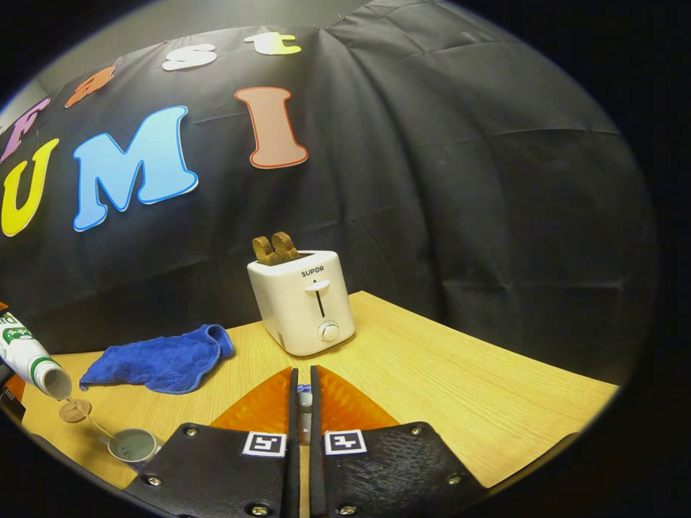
Does the spot at (x=252, y=216) or the white toaster sit farther from the camera? -> spot at (x=252, y=216)
the depth at the spot at (x=146, y=404) in inches? Number only. -> 7.1
